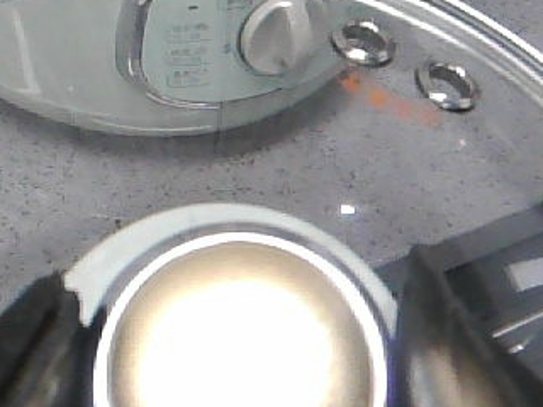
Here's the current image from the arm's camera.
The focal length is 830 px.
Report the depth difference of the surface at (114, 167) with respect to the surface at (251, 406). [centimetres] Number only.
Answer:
27.4
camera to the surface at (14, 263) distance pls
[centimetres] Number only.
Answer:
34.7
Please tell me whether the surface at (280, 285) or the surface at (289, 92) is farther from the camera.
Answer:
surface at (289, 92)
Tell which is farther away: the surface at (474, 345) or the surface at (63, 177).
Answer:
surface at (63, 177)
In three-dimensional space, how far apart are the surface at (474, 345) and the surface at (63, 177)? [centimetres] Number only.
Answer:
30.1
